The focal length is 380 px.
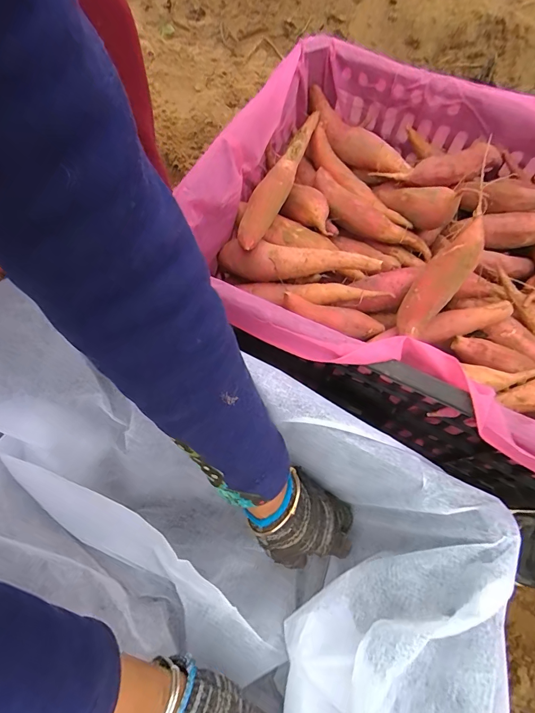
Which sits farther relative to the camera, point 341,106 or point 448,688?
point 341,106

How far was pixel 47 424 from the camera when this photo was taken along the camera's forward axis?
1.096 feet

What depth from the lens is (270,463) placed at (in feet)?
1.02

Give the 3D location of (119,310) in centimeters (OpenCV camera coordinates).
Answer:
(-8.3, -2.6, 21.4)

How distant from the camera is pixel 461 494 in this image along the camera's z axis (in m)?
0.32

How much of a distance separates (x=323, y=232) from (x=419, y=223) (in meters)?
0.10

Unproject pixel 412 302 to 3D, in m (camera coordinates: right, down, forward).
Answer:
(0.127, -0.047, 0.340)

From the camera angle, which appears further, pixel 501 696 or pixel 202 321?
pixel 501 696

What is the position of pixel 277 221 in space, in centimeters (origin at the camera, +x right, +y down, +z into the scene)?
(1.0, -15.0, 43.2)

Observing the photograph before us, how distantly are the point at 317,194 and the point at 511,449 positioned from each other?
31.5cm

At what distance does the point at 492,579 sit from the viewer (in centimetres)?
29.1

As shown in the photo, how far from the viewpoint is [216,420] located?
0.888ft

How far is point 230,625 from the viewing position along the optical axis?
0.36 metres

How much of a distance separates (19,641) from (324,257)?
37.1cm

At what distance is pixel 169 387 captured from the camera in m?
0.25

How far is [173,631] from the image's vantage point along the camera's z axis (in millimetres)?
385

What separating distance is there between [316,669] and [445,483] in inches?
7.54

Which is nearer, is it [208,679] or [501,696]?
[501,696]

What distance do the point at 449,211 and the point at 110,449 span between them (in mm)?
428

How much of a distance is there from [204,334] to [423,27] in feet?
3.36

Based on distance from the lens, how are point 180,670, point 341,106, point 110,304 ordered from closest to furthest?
point 110,304, point 180,670, point 341,106

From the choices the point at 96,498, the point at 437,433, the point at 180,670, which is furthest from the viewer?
the point at 437,433

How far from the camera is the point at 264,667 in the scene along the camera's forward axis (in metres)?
0.37
